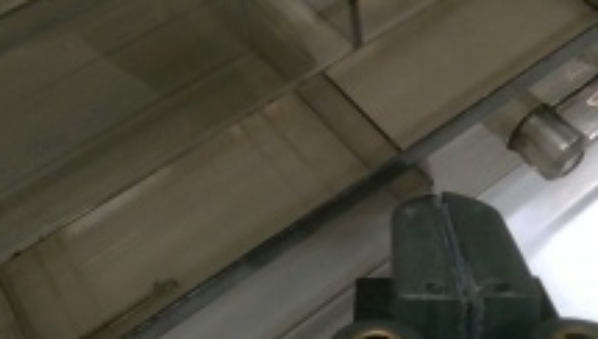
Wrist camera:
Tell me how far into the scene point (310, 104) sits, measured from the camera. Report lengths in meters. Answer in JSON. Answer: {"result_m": 0.137}
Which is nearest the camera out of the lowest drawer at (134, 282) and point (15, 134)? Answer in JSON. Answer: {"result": "point (15, 134)"}
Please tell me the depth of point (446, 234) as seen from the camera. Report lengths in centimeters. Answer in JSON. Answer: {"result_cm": 8.5}
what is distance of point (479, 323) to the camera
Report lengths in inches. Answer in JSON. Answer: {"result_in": 2.8}
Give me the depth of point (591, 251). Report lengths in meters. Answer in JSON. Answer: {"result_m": 0.113}
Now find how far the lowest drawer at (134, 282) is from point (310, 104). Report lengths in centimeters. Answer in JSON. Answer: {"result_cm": 5.3}
